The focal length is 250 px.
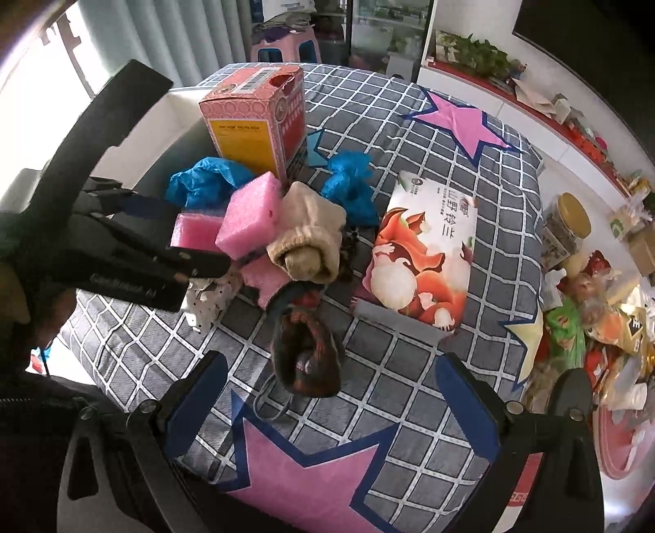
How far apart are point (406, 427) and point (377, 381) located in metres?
0.06

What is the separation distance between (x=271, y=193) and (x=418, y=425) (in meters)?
0.25

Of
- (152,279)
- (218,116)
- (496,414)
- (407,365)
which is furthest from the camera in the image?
(407,365)

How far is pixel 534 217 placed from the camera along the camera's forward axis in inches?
11.34

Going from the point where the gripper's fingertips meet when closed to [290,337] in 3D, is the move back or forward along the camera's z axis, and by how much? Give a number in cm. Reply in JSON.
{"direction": "forward", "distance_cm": 5.5}

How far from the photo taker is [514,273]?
0.833 ft

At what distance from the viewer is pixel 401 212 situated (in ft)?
0.72

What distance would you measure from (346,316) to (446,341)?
10.9cm

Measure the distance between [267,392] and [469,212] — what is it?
266 mm

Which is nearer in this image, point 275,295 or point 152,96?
point 152,96

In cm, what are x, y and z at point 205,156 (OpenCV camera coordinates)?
(-16.2, -16.0, 27.1)

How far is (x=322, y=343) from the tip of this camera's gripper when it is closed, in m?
0.05

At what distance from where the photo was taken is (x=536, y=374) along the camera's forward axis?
285 millimetres

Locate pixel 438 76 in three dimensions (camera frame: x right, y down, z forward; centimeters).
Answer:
(65.3, -123.1, 105.0)

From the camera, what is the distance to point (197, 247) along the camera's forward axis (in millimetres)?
193

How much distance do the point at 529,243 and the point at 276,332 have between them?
1.073 ft

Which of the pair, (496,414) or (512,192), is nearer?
(496,414)

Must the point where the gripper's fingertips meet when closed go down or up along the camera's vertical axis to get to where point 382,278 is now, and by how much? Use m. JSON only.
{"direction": "up", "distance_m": 0.038}

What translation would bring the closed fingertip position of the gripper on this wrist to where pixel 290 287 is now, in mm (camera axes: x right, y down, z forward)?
(-35, -31, 82)

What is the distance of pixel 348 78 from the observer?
406 millimetres

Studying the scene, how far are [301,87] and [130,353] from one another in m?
0.35

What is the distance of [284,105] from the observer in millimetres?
184

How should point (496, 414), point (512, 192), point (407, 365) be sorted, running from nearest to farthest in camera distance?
1. point (496, 414)
2. point (407, 365)
3. point (512, 192)

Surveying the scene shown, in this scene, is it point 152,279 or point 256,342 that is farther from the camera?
point 256,342

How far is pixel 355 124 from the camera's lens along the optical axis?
1.145ft

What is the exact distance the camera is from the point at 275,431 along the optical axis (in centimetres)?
20.5

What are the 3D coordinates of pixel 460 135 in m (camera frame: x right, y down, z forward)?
(0.235, -0.261, 0.355)
